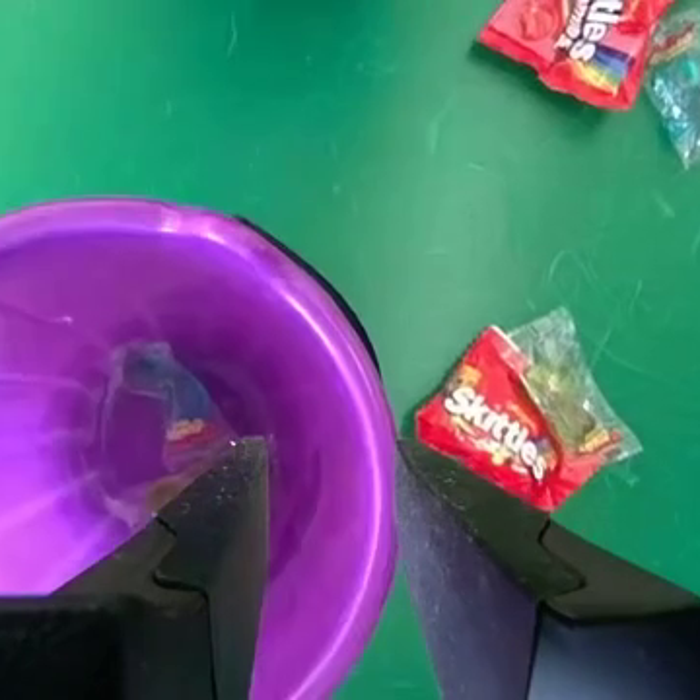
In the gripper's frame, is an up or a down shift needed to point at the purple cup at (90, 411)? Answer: To aim directly at the purple cup at (90, 411), the end effector must shift, in its own frame, down.
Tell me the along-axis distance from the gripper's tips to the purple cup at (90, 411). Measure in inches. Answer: Something like 6.9 in.
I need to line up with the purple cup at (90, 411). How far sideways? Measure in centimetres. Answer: Roughly 9.9 cm to the left for the purple cup at (90, 411).
